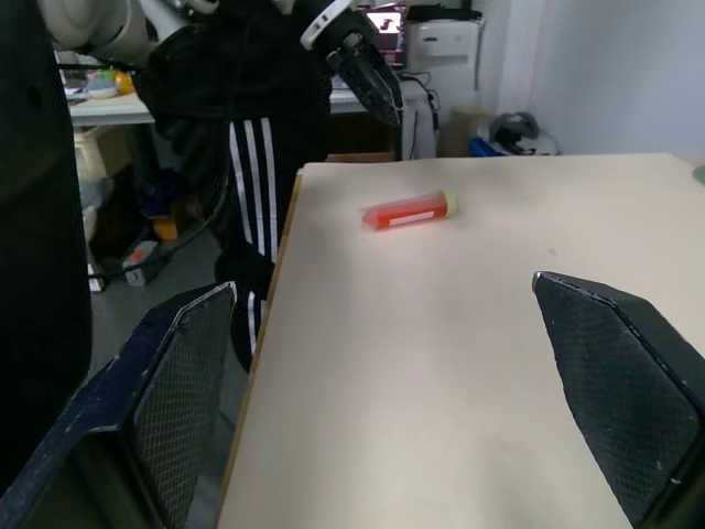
Q1. Now determine: point (630,344) or point (148,56), which is farther from the camera?
A1. point (148,56)

Q2. How far back from the lens is point (616,297)? (Unit: m)
A2. 0.077 meters

Q3. What is the direct line distance between point (148,56) and point (640,384)? (Unit: m)
A3. 0.605 meters

Q4. In the actual world, point (177,425) is how far from point (630,344)? (Unit: m)
A4. 0.074 meters

